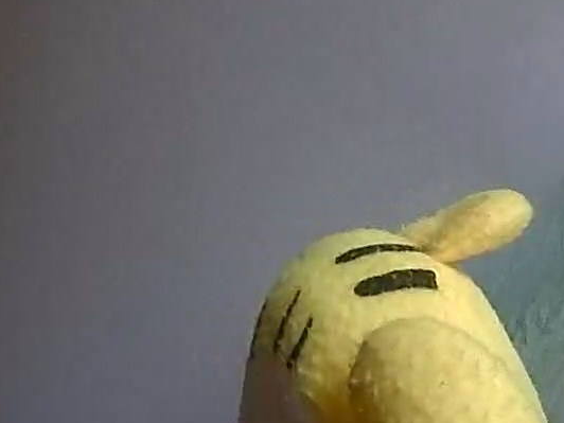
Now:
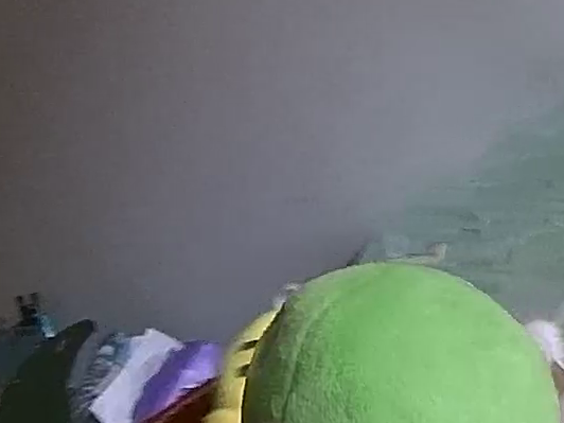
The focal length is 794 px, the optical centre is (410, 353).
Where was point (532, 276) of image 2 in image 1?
[553, 389]
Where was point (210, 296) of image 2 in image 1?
out of view
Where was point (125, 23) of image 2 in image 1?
[36, 149]
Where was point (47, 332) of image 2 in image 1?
out of view
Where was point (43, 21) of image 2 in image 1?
out of view
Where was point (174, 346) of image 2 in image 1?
out of view
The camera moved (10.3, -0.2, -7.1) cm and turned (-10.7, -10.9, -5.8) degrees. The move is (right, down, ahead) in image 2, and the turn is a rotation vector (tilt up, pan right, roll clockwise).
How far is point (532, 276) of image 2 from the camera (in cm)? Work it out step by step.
Match in image 1: (553, 389)
Lens distortion: small
Corrected for the turn = (553, 389) rotated by (10.7, 10.9, 5.8) degrees = (721, 261)
Parallax in x = 721 - 532 = 189 px
Pixels from centre = 721 - 410 = 311 px
Depth = (focal length * move right - pixels from centre * move ahead) / parallax = (794 * 10.3 - 311 * (-7.1)) / 189 = (8178.2 - (-2208.1)) / 189 = 10386.3 / 189 = 55.0 cm
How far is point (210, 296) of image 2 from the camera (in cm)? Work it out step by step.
Match in image 1: out of view, so can't triangulate
Depth by eye ≈ 103.6 cm
